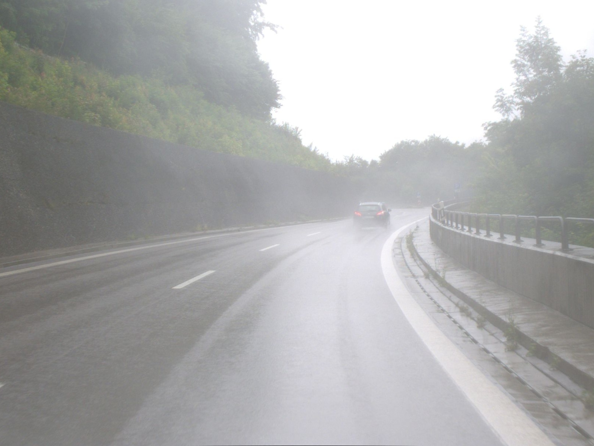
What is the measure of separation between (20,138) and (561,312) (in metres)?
23.8

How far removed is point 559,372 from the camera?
11315 millimetres

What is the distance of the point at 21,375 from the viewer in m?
11.0

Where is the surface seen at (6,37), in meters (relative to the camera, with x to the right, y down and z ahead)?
(-14.43, -9.11, 63.06)

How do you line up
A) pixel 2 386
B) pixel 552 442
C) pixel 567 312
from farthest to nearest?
pixel 567 312 > pixel 2 386 > pixel 552 442

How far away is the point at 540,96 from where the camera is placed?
53.4 meters

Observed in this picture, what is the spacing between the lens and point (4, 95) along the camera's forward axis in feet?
121

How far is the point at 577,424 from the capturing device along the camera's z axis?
8.93 meters

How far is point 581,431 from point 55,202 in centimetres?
2993

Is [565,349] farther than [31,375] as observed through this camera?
Yes

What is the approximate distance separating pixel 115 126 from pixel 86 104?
9.24 meters

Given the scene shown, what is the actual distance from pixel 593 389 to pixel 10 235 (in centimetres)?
2338

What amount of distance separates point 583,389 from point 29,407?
444 cm

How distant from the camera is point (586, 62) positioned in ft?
169

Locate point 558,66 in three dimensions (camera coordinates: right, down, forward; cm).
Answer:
(1038, -616, 5053)

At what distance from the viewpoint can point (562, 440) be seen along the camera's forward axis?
839 cm

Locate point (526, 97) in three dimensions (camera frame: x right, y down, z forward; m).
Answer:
(9.47, -5.15, 52.49)

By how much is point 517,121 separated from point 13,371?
43548mm

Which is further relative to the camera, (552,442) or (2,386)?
(2,386)

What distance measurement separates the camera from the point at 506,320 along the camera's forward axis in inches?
613

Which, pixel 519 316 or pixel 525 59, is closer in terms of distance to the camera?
pixel 519 316

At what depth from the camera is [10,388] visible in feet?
33.9

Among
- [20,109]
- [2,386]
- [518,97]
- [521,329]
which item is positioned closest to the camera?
[2,386]
